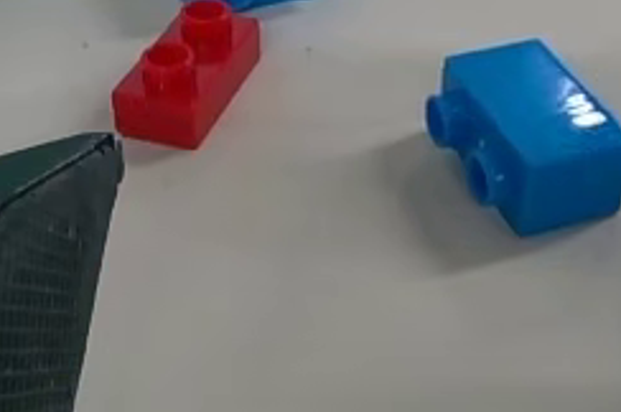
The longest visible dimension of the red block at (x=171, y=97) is 2.9 cm.
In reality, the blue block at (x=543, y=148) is 2.6 cm wide.
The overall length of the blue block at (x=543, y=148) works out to 3.8 cm.
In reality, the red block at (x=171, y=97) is 1.7 cm wide.
